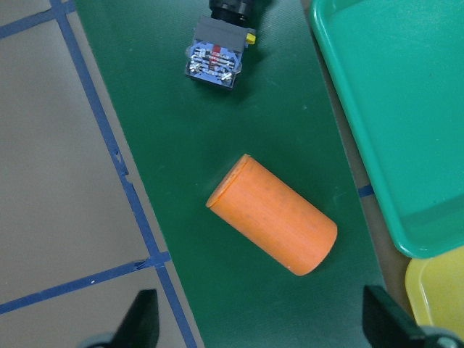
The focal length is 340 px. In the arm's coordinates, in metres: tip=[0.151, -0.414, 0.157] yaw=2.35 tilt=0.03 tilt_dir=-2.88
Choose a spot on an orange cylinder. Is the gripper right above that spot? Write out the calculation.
Orange cylinder: at (251, 199)
Where the gripper would land: (247, 240)
Error right in the picture ≈ 0.001 m
Error up in the picture ≈ 0.037 m
Picture right, in the arm's axes = (cos(yaw), sin(yaw)) = (cos(2.35), sin(2.35)) = (-0.703, 0.711)
Picture up, in the arm's axes = (-sin(yaw), cos(yaw)) = (-0.711, -0.703)
Move = error right × picture right + error up × picture up = 0.001 × (-0.703, 0.711) + 0.037 × (-0.711, -0.703) = (-0.027, -0.025) m
Target = tip + move = (0.151, -0.414) + (-0.027, -0.025) = (0.124, -0.439) m
Distance to move = √((-0.027)² + (-0.025)²) = 0.037 m
Lined up (within 0.02 m)? 0.037 ≥ 0.02, so no
